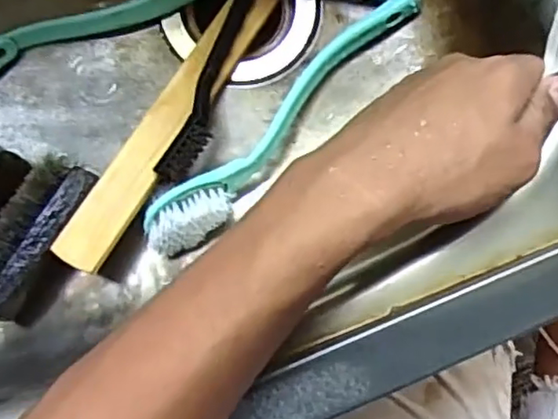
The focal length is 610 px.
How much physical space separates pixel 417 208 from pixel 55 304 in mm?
253

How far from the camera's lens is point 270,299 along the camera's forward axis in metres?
0.23

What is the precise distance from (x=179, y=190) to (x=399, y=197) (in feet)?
0.60

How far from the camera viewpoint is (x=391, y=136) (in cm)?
25.6

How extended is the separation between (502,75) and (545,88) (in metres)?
0.04

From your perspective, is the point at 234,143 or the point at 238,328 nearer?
the point at 238,328

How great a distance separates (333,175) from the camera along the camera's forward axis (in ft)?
0.80

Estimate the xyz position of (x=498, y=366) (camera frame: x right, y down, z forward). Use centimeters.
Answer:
(17.2, 12.2, 47.9)

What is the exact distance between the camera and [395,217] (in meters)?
0.25

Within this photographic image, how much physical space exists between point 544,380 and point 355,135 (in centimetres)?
36.1

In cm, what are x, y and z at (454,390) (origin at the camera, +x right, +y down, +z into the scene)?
(12.5, 12.8, 43.8)

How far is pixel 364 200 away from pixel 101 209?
0.655ft

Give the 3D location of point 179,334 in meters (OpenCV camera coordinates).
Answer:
(-0.037, 0.046, 0.233)

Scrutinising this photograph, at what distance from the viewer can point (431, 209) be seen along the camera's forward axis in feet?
0.83

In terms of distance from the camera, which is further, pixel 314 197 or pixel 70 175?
pixel 70 175

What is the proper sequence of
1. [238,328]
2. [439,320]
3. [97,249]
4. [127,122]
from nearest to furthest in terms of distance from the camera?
[238,328]
[439,320]
[97,249]
[127,122]

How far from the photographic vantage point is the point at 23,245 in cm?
38.8

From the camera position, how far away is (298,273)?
23.1cm

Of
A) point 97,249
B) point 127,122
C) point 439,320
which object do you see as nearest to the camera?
point 439,320

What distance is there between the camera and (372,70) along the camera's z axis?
0.42 metres

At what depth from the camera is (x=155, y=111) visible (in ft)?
1.31

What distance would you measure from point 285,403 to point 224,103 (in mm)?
216

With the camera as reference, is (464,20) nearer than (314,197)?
No
